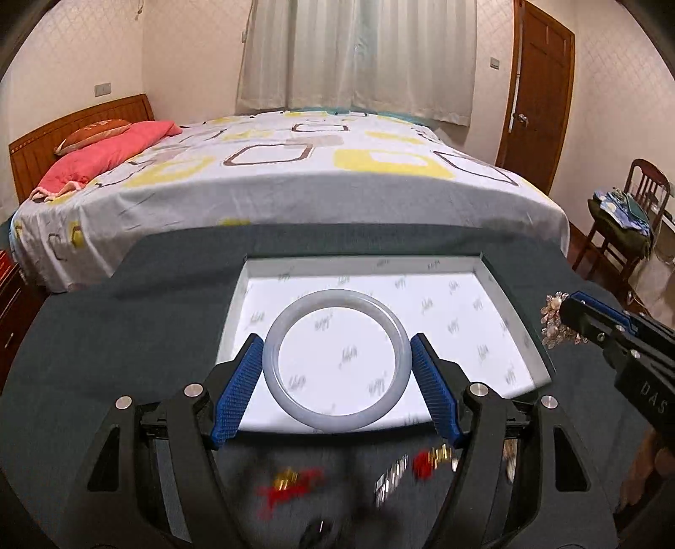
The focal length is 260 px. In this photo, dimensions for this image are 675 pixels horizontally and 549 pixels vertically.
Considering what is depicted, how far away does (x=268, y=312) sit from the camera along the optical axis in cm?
28.5

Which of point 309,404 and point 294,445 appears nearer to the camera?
point 294,445

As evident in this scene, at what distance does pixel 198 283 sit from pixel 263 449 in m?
0.241

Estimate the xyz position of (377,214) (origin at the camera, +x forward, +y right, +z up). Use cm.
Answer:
(48.1, 7.5, 10.9)

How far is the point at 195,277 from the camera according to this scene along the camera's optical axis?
0.337 meters

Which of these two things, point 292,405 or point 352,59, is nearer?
point 292,405

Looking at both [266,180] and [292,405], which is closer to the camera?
[292,405]

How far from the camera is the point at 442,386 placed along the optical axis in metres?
0.076

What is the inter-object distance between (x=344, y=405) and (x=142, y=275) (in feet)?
1.199

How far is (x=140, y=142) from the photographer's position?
2.886ft

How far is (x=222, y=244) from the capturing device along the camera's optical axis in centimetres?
40.9

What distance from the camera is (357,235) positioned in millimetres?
437

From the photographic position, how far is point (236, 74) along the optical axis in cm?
133.5

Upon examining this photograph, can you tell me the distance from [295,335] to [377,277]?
134 mm

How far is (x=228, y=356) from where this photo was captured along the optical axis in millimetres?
229

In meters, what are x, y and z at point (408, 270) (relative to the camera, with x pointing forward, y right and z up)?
(0.339, 0.094, 0.003)

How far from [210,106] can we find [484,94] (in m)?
2.068

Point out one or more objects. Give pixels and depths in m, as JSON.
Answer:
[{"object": "tray", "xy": [522, 337], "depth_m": 0.241}]
